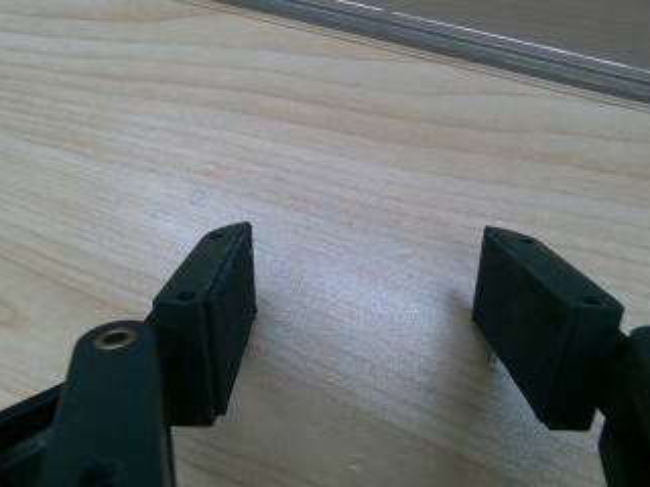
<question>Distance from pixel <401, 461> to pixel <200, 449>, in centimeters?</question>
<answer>4.5cm.</answer>
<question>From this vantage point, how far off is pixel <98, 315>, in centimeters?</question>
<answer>11.2cm.</answer>
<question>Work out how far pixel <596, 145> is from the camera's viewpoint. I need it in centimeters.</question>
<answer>14.5cm.</answer>
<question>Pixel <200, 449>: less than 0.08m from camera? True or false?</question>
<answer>False.</answer>
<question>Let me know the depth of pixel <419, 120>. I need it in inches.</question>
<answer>5.8in.</answer>
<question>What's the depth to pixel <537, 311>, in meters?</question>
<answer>0.075m.</answer>
